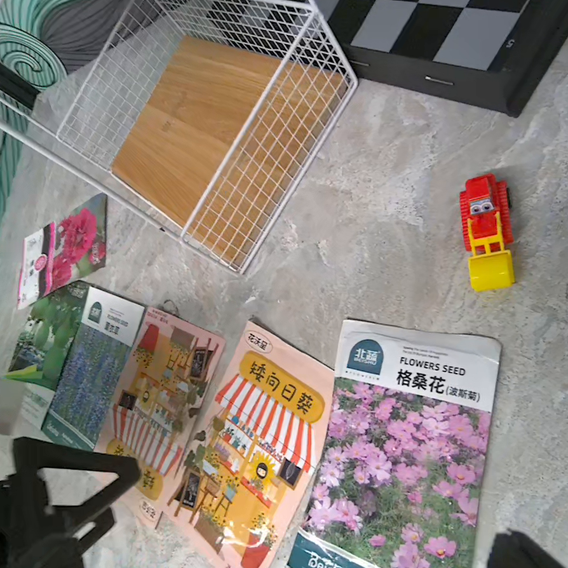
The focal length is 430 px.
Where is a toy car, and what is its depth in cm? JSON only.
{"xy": [483, 197], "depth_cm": 27.1}
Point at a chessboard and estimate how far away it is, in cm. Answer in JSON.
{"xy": [432, 7], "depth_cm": 31.9}
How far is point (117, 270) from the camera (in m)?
0.510
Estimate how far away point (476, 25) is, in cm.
29.7
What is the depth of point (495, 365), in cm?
27.1
